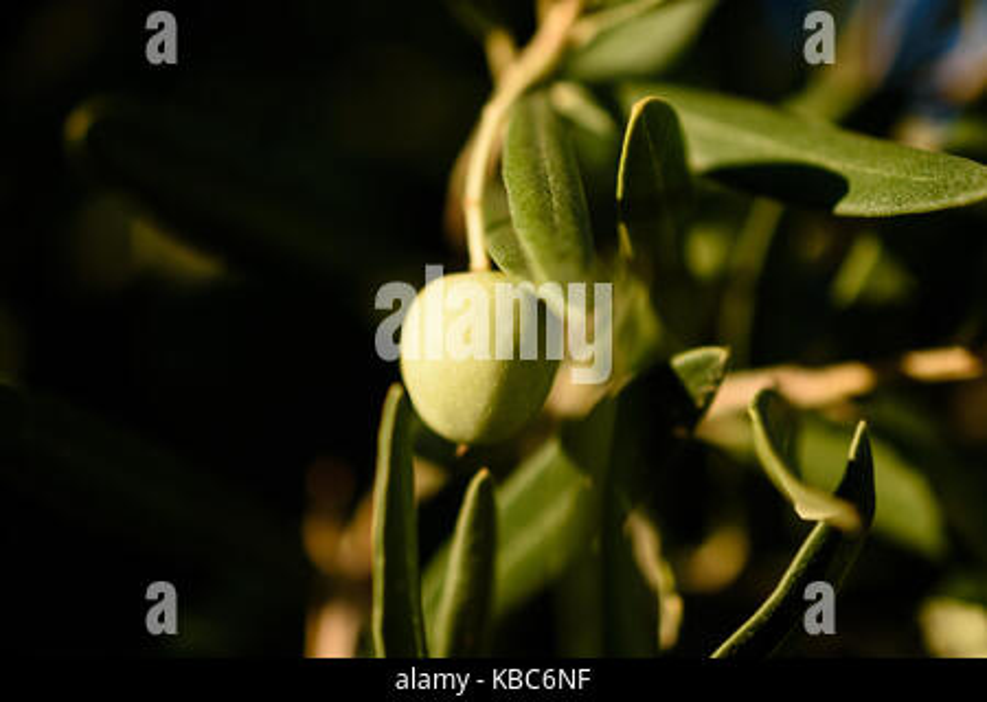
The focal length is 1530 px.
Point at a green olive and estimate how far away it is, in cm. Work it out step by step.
Pixel: (477, 356)
Opposite edges: (466, 273), (485, 442)
Size in the image = √((485 − 466)² + (442 − 273)²) = 170 px
Physical size ≈ 1.9 cm
Distance = focal length × physical size / size in the image = 1530 × 1.9 / 170 = 17.1 cm
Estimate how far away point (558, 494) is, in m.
0.199
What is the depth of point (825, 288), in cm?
23.9
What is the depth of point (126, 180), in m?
0.234
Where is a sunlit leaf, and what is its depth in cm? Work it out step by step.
Pixel: (395, 538)
Opposite edges: (395, 385), (398, 657)
Size in the image = √((398 − 395)² + (657 − 385)²) = 272 px
Physical size ≈ 3.1 cm
Distance = focal length × physical size / size in the image = 1530 × 3.1 / 272 = 17.4 cm
